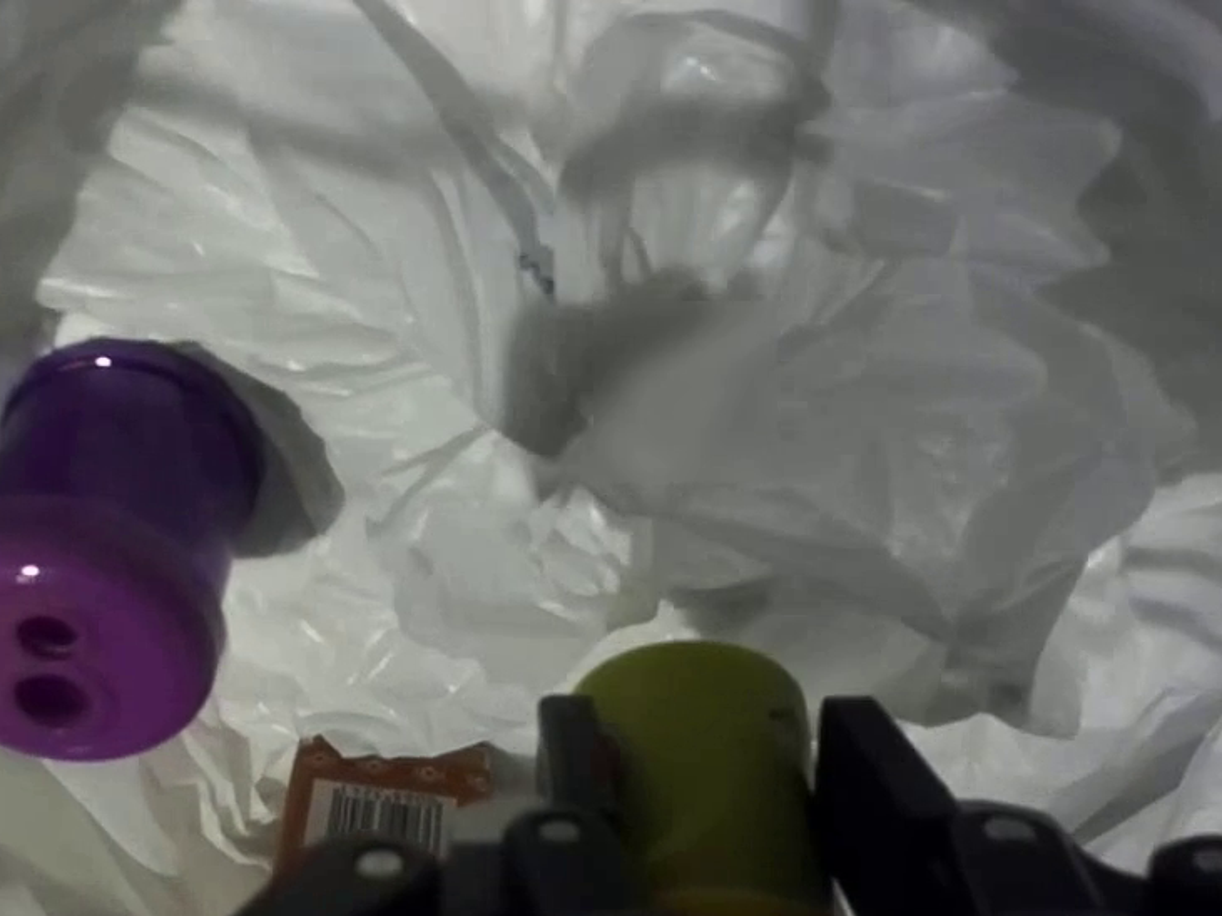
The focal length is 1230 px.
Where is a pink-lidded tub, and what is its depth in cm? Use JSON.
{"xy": [721, 836], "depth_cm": 15.0}
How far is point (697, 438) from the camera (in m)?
0.20
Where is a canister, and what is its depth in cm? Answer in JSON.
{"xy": [86, 552], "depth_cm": 17.2}
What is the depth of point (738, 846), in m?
0.15
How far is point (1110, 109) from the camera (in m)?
0.16
